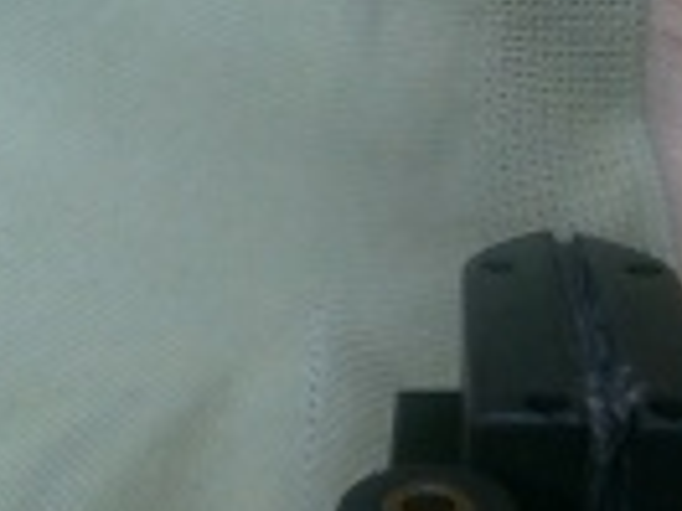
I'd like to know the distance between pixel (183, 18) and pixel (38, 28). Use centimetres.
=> 1.6 cm
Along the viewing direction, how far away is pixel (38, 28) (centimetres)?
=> 13.0 cm
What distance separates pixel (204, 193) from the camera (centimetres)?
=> 12.2 cm
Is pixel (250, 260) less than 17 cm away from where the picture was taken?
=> yes
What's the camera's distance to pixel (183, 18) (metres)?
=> 0.129 m
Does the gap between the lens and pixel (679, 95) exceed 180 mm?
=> no
